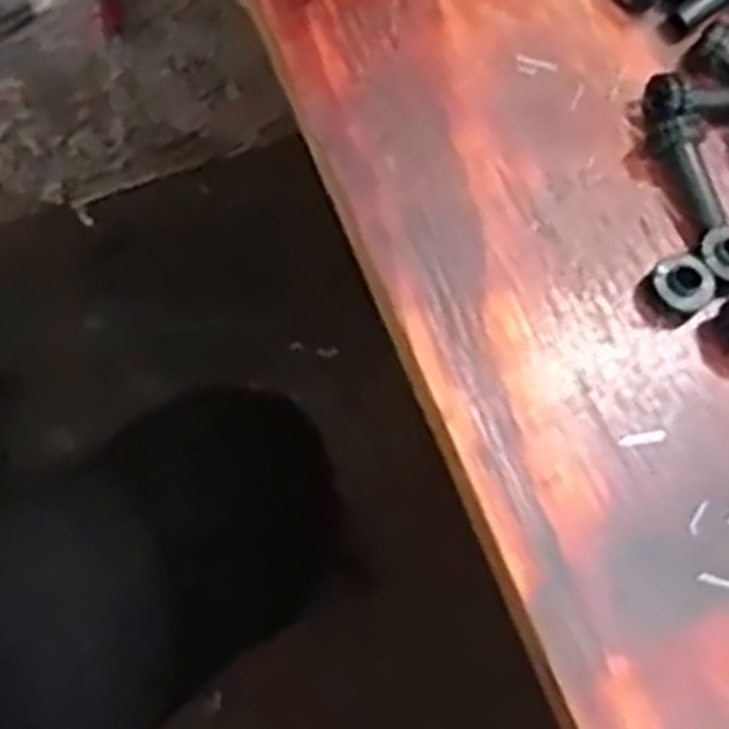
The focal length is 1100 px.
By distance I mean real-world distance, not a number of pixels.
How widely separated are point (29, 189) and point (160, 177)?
0.471 ft

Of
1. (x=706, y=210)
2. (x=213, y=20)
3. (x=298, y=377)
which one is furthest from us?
(x=298, y=377)

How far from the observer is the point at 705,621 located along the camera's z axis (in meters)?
0.325

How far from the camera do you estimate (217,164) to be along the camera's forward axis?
3.865 feet

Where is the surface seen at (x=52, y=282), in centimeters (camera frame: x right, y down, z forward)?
(-33.5, -8.8, 115.3)

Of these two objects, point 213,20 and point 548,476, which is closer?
point 548,476

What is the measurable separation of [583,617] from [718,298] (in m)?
0.108

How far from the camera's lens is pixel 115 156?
1102 mm

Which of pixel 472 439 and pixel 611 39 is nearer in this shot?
pixel 472 439

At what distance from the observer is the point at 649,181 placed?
0.369 m

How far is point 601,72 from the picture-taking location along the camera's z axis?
0.382 meters

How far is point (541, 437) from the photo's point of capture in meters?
0.337

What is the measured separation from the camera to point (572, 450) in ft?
1.107

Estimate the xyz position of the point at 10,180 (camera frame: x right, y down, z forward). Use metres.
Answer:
(-0.357, -0.185, 1.070)

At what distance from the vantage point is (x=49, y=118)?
0.991 meters

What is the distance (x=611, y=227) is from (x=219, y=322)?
83.9 centimetres

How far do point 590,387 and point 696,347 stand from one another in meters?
0.038

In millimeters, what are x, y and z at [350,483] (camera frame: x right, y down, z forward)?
(-17, 119, 1142)

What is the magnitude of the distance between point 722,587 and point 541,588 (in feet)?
0.167

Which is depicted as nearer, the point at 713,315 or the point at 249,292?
the point at 713,315

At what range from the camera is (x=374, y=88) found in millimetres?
368

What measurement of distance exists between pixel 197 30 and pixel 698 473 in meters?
0.721

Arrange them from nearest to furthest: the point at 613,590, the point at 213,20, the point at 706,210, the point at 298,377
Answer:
1. the point at 613,590
2. the point at 706,210
3. the point at 213,20
4. the point at 298,377
